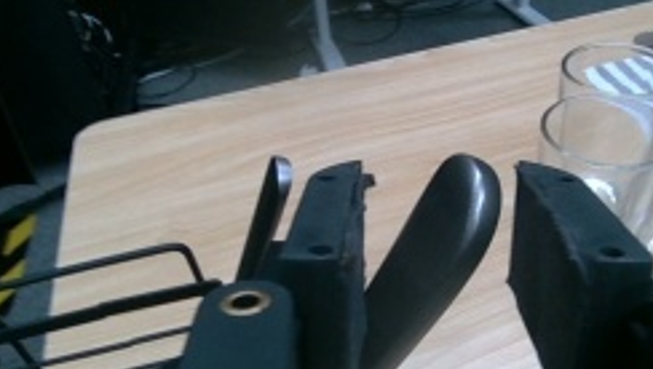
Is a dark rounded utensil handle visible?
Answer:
Yes.
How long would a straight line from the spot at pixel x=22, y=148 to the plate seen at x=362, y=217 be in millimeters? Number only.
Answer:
No plate in this image.
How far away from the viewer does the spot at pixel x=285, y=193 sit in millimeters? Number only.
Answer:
120
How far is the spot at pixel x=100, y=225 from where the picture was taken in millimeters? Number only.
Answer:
430
